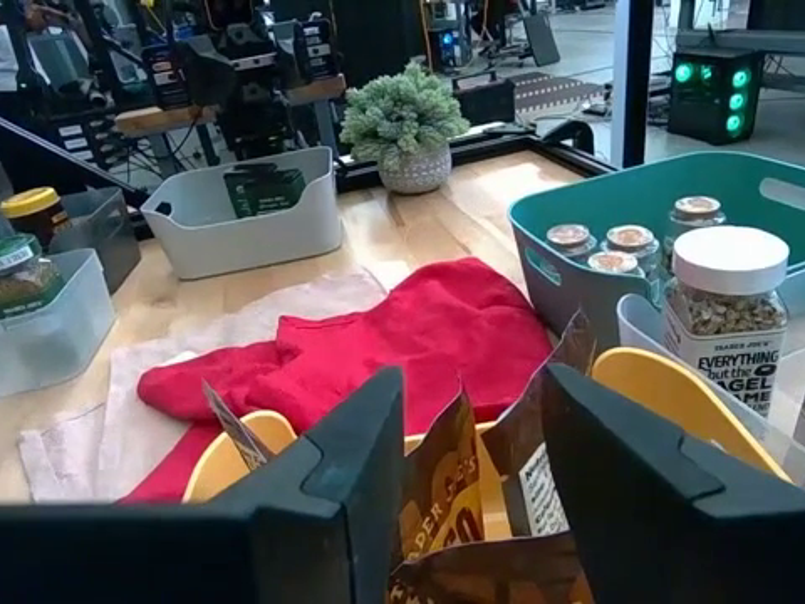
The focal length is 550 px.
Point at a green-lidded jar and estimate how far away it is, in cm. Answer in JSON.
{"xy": [22, 275], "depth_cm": 41.8}
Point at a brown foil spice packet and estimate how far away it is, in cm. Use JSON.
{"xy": [514, 443], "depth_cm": 15.1}
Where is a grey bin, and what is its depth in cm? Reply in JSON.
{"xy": [217, 244], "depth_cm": 55.4}
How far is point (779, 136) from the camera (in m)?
3.300
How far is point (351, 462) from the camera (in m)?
0.067
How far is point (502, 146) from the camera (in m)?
0.792
